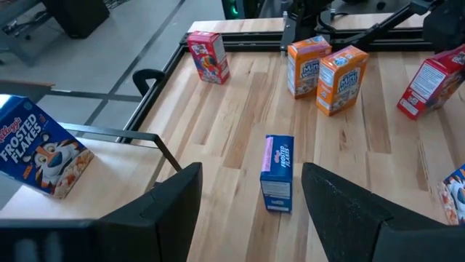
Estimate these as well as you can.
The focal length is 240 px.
To point straight at the blue box at (277, 175), the robot's hand shifts in its camera picture down.
To point straight at the orange cereal box at (343, 65), the robot's hand shifts in its camera picture up.
The lateral shift required before the jaws line up with the red box at (438, 79) is 32 cm right.
The orange cereal box at (343, 65) is positioned to the gripper's right.
The blue box at (277, 175) has a depth from the camera of 30 cm.
To center on the blue box at (277, 175), the arm must translate right.
